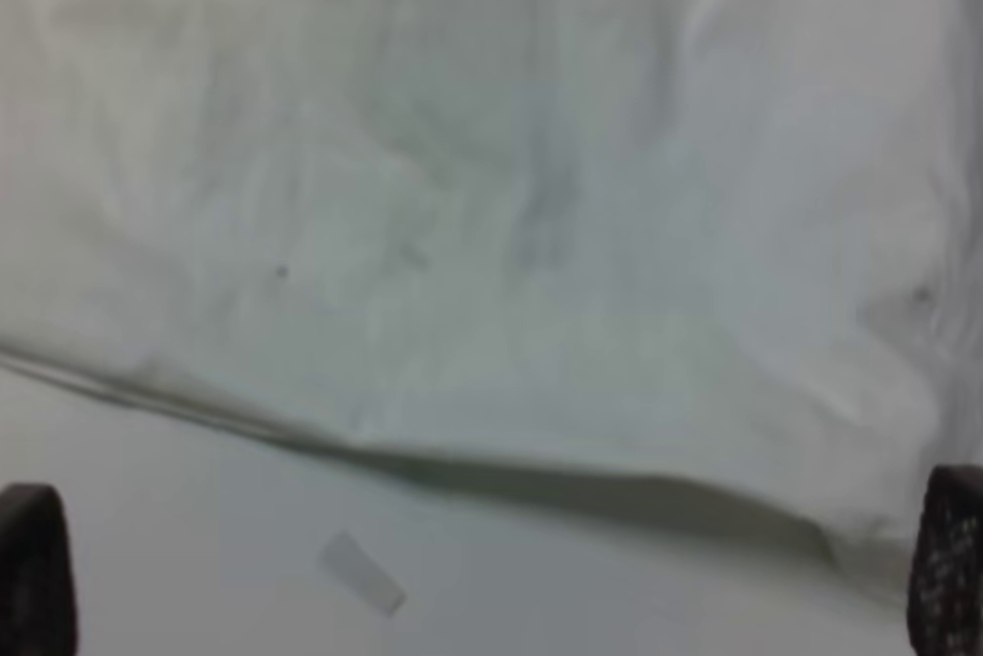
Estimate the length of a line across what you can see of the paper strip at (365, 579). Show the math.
True span ~ 3.1 cm
Edges: (328, 542), (396, 610)
Span in the image = sqrt((396 - 328)**2 + (610 - 542)**2) = 96 px
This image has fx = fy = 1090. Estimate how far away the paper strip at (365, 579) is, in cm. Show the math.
Depth = focal length * true span / span in the image = 1090 * 3.1 / 96 = 35.2 cm
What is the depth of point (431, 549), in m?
0.360
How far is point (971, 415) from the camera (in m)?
0.348
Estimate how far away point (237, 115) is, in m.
0.395
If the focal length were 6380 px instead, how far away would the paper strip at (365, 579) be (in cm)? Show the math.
Depth = focal length * true span / span in the image = 6380 * 3.1 / 96 = 206.0 cm
